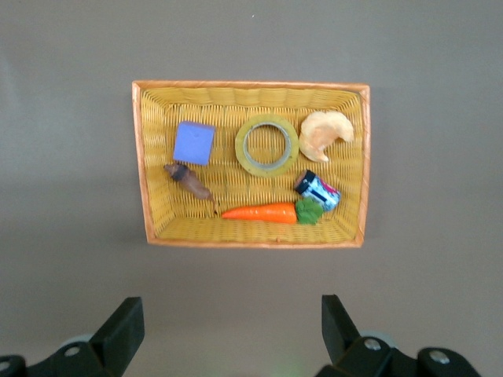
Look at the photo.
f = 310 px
what's the real distance the basket near (x=182, y=220) to the tape near (x=255, y=168)
Give it in centimeters. Number only. -> 17.8
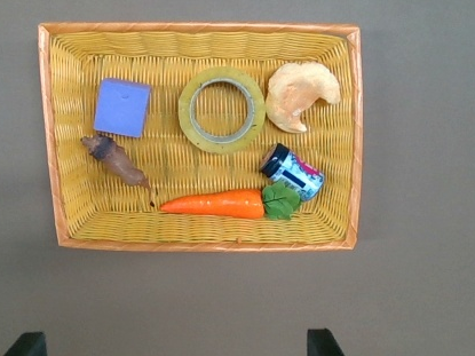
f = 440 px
what's the real distance the basket near (x=107, y=214) to the tape near (x=208, y=142)
Give it in centimeters. Number only. -> 17.9
